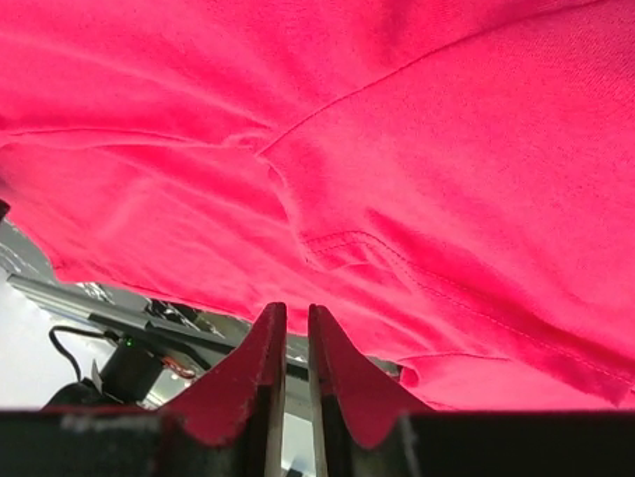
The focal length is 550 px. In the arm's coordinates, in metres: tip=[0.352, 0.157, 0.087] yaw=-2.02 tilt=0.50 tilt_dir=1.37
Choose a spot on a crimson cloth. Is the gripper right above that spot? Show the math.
Crimson cloth: pixel (451, 123)
Where the gripper would land: (394, 145)
Offset right in the picture: about 0.015 m
Offset up in the picture: about 0.019 m
Picture right, in the arm's axes = (cos(yaw), sin(yaw)) = (cos(-2.02), sin(-2.02)) = (-0.434, -0.901)
Picture up, in the arm's axes = (-sin(yaw), cos(yaw)) = (0.901, -0.434)
Move = offset right * picture right + offset up * picture up = 0.015 * (-0.434, -0.901) + 0.019 * (0.901, -0.434) = (0.011, -0.022) m
New position = tip + move = (0.352, 0.157) + (0.011, -0.022) = (0.363, 0.135) m
Distance to move = sqrt(0.011^2 + (-0.022)^2) = 0.025 m
Lined up (within 0.02 m)? 0.025 >= 0.02, so no
